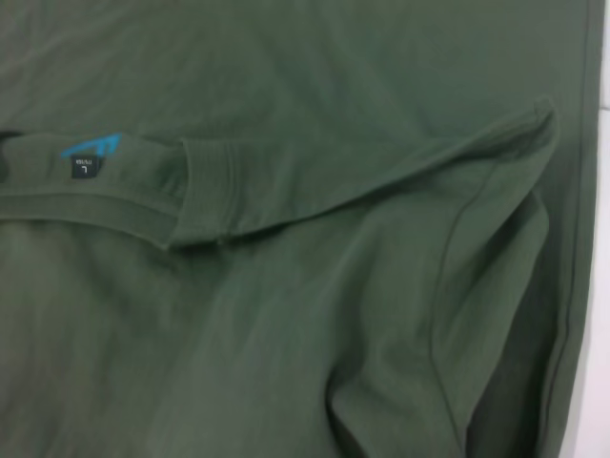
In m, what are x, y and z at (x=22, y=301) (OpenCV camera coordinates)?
(-0.147, 0.036, 0.298)

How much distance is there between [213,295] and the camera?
0.28 m

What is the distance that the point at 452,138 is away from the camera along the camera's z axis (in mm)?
284

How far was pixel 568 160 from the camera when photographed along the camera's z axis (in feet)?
0.94

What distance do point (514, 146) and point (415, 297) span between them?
9.2cm

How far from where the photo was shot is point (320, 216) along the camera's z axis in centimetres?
29.0

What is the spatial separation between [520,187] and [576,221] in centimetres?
3.1

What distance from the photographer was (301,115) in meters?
0.33

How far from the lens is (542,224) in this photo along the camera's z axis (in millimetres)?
260

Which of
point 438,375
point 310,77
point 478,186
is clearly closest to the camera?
point 438,375

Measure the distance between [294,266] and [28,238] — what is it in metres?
0.15

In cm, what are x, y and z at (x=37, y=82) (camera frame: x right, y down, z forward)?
(-18.1, -9.8, 38.6)

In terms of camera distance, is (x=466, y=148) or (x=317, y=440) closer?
(x=317, y=440)

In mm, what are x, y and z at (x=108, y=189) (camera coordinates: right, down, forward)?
(-114, -24, 327)

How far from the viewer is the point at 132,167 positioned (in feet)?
1.09

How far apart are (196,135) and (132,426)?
6.48 inches

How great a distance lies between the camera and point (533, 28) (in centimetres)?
33.9

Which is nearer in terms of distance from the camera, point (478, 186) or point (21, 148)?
point (478, 186)

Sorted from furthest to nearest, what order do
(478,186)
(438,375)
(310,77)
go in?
(310,77), (478,186), (438,375)

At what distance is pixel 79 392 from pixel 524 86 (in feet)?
0.90

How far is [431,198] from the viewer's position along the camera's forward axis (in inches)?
10.73

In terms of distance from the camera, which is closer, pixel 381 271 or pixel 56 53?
pixel 381 271

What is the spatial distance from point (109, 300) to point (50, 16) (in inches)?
9.86
